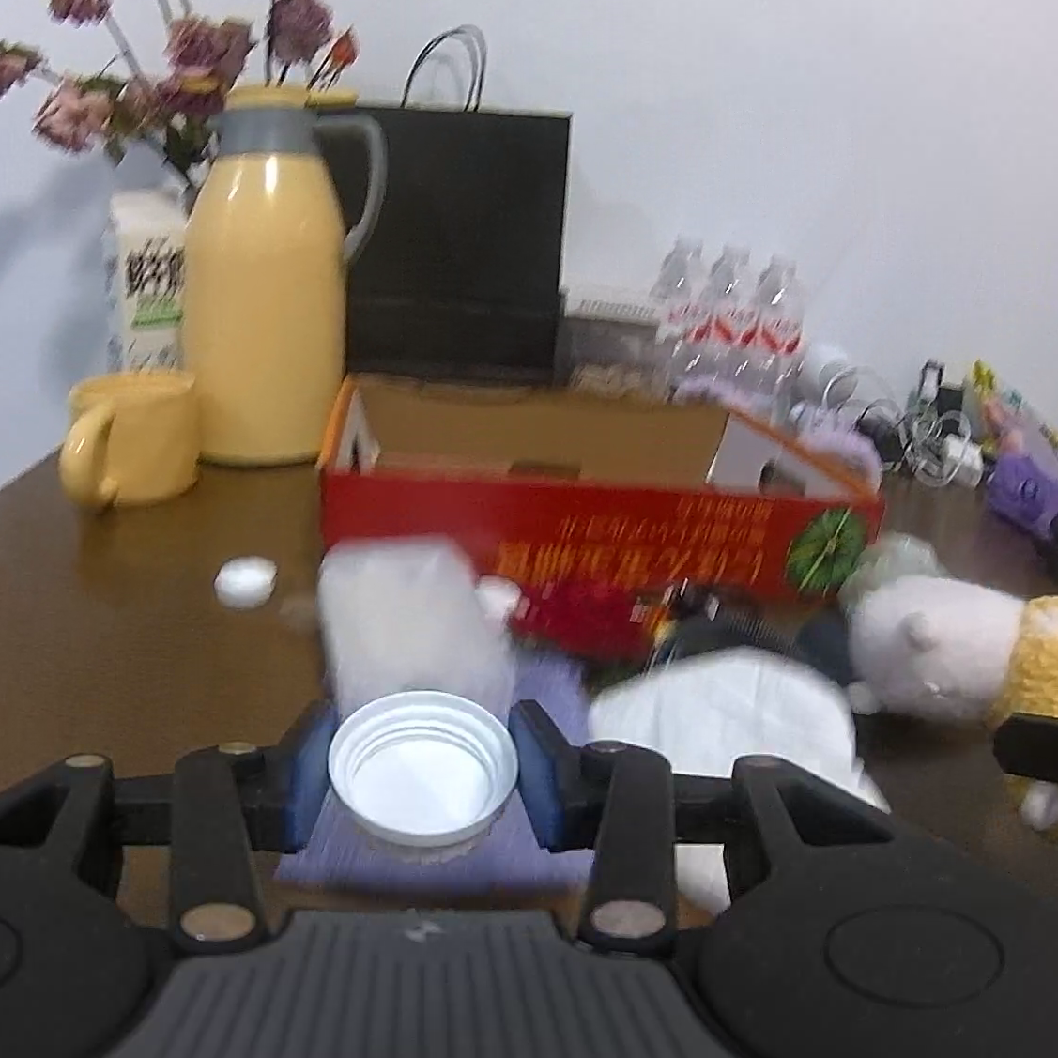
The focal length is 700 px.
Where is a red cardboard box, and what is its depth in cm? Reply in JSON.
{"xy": [552, 483], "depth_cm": 33.8}
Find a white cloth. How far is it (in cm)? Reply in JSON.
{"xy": [719, 708], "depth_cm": 21.8}
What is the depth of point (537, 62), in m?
0.650
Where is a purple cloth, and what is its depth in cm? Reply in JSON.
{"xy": [338, 856], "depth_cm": 20.1}
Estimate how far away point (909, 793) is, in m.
0.231
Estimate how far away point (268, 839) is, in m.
0.097
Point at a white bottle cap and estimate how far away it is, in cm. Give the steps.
Location: (244, 585)
Edges: (214, 582), (274, 582)
Size in pixels = 274 - 214 = 60 px
True size ≈ 3.2 cm
Depth = focal length * true size / size in pixels = 700 * 3.2 / 60 = 37.3 cm
